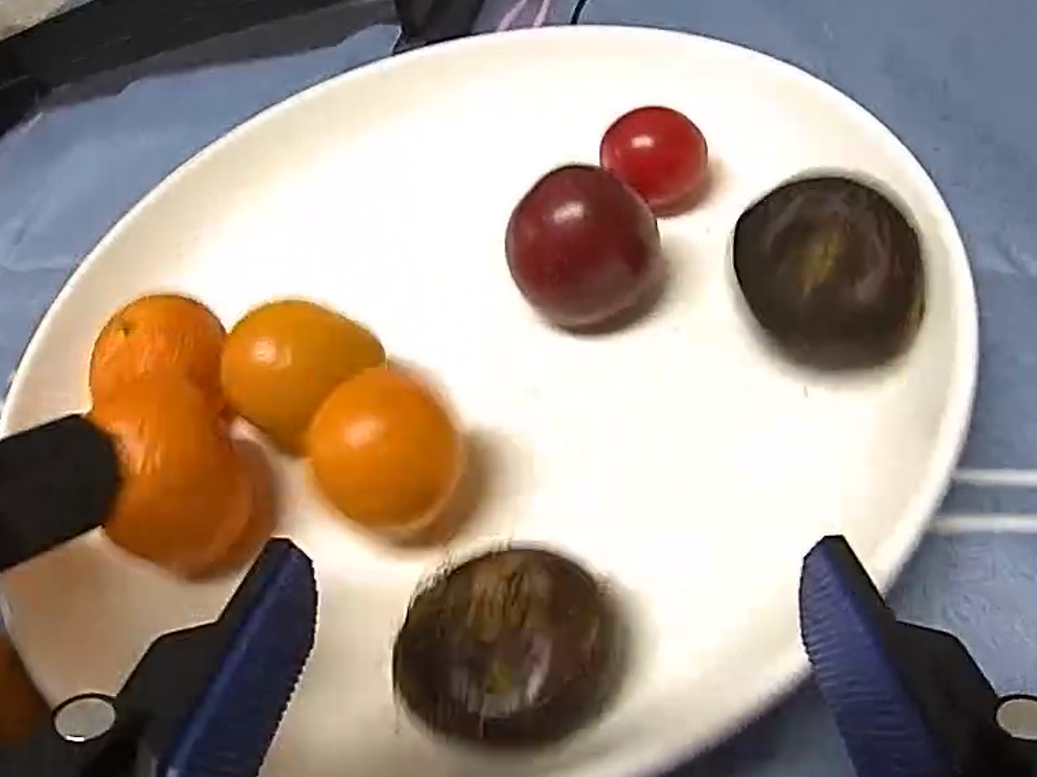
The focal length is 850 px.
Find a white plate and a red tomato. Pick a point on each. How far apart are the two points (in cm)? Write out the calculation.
White plate: pixel (659, 448), depth ≈ 19.0 cm
Red tomato: pixel (659, 151), depth ≈ 22.8 cm
Offset across the image ≈ 7.6 cm
Depth offset = 22.8 - 19.0 = 3.8 cm
Straight-line distance = √(offset across the image² + depth offset²) = √(7.6² + 3.8²) = 8.5 cm
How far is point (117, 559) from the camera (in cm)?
18.9
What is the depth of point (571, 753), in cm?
12.9
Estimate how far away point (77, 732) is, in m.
0.068
